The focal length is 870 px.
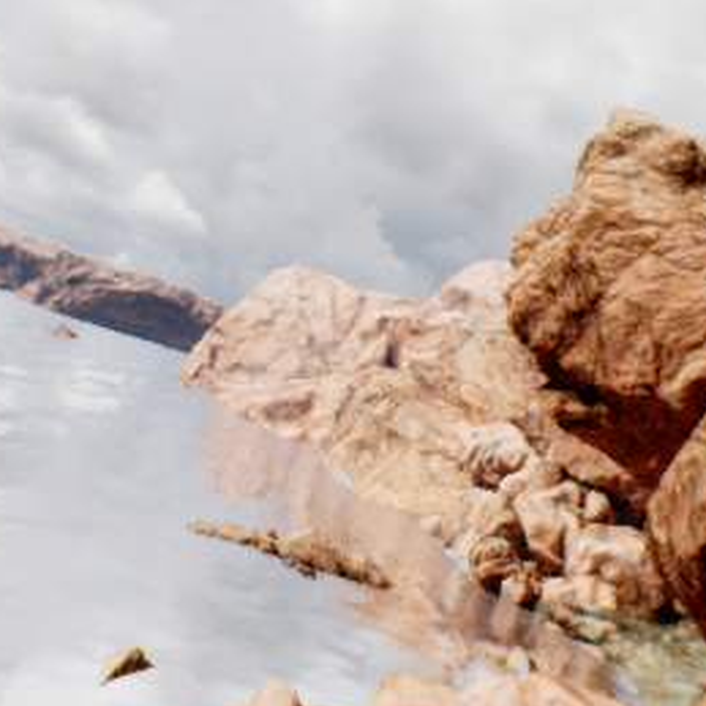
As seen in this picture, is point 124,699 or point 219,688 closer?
point 124,699

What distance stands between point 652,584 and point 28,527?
56236 millimetres

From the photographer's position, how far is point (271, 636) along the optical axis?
56.8m

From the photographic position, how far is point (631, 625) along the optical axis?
8390 cm

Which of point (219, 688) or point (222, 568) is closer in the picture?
point (219, 688)

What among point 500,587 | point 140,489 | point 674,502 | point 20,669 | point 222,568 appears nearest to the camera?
point 674,502

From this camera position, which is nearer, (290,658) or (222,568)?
(290,658)

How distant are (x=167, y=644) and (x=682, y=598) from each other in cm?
3171

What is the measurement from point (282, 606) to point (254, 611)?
10.8 feet

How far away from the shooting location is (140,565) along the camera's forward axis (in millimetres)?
60408

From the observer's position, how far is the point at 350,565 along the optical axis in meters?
74.9

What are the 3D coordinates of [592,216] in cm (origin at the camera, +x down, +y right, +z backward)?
(-928, 1532, -5791)

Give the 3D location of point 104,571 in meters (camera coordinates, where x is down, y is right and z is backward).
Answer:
(13.40, -16.09, -57.17)

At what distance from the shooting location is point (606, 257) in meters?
56.9

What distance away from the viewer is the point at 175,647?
50.2 meters

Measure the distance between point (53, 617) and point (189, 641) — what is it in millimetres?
7849

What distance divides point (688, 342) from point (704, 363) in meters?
1.59

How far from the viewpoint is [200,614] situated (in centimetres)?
5598

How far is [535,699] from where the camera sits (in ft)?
96.5

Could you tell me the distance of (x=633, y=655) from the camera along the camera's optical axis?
79924 mm

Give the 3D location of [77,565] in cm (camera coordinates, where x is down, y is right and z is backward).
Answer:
(1294, -1762, -5632)

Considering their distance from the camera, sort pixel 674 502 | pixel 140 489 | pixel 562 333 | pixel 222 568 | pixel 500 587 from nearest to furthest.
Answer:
pixel 674 502, pixel 562 333, pixel 222 568, pixel 140 489, pixel 500 587

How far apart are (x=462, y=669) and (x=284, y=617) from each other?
12544mm
